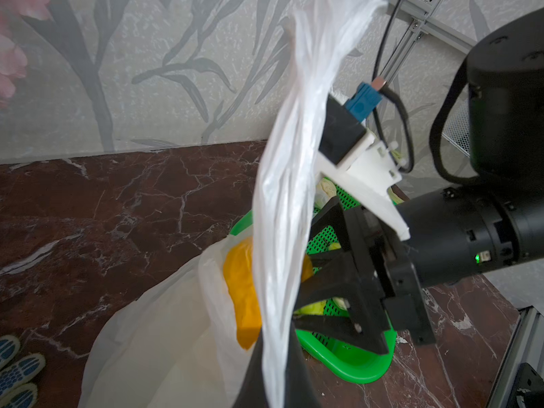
Camera distance of the spot at pixel <262, 47>? Give it in centimetres.
51.2 cm.
For this image, determine the depth of the spot at pixel <140, 77>. Give it in centimetres.
43.3 cm.
distance camera the spot at pixel <349, 220>
Give it in centimetres.
17.0 cm.
If you measured straight from the spot at pixel <349, 220> to the spot at pixel <63, 284> with a ruler, what would you get? Give it in centimetres.
38.0 cm.
What's the z-distance of the spot at pixel <115, 43> from the camera? Give it in centimetres.
38.1 cm.
